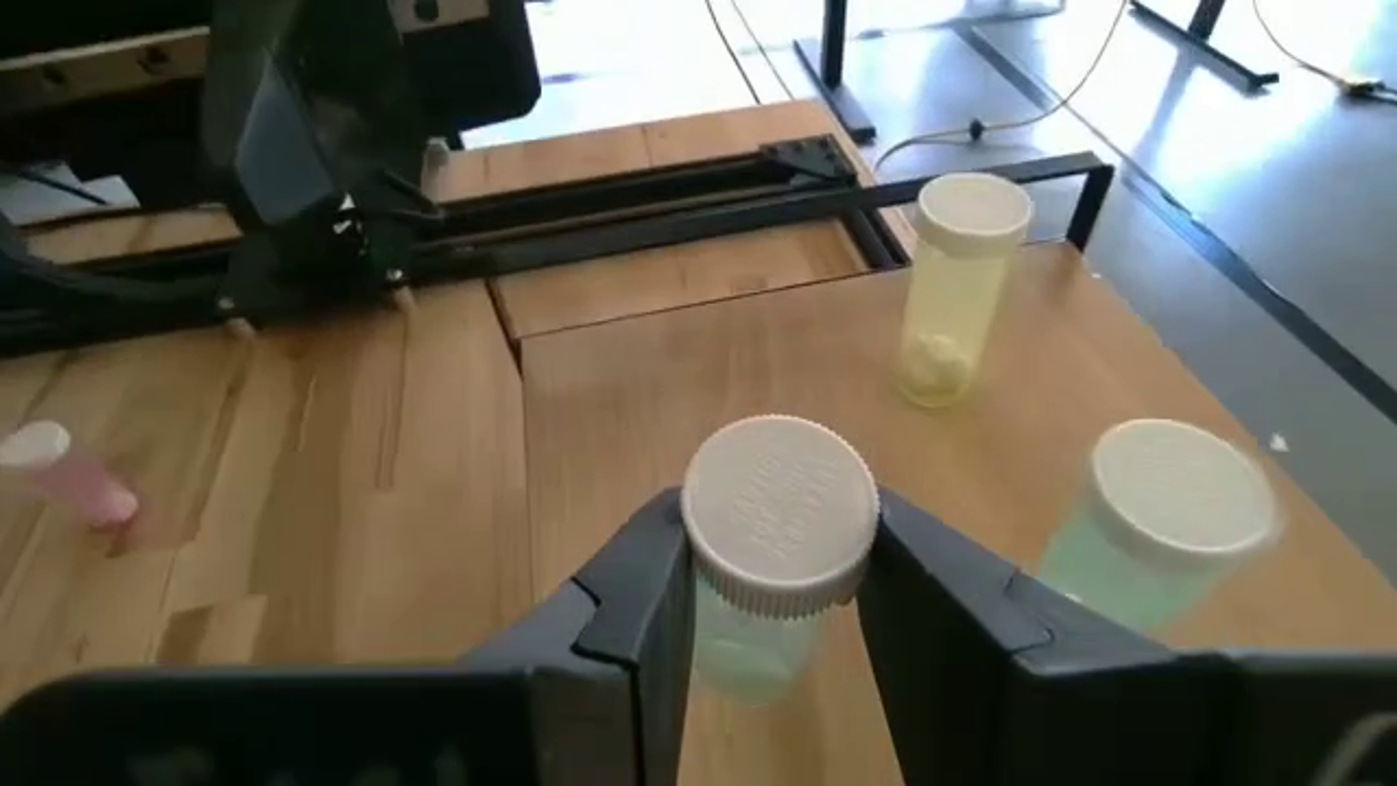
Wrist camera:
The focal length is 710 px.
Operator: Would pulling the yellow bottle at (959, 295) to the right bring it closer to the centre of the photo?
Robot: no
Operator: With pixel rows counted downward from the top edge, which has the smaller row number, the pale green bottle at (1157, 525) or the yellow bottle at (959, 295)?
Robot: the yellow bottle
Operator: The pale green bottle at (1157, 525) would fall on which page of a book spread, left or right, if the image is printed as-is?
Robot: right
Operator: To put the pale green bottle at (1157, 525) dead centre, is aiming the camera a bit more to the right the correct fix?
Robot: yes
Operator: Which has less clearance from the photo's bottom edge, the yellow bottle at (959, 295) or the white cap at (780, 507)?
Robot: the white cap
